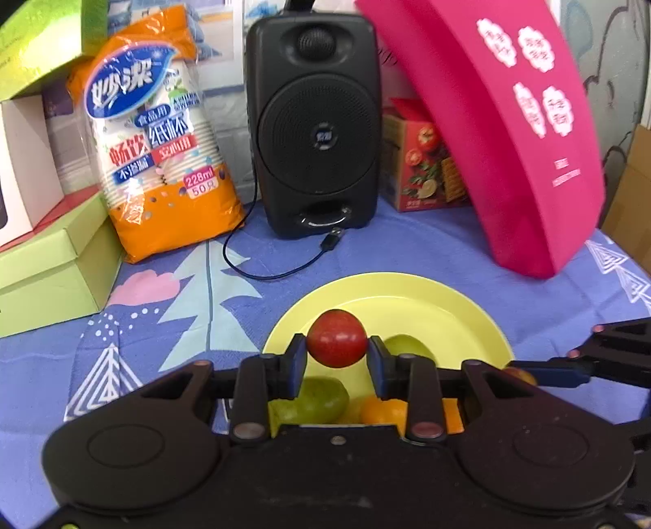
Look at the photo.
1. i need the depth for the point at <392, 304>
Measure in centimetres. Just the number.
25.0
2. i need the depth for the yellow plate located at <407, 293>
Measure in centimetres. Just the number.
25.2
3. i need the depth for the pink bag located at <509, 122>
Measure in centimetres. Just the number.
22.5
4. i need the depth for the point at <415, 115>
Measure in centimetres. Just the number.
29.7
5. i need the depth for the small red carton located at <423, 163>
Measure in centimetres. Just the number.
32.1
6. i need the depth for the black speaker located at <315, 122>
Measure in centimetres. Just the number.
24.7
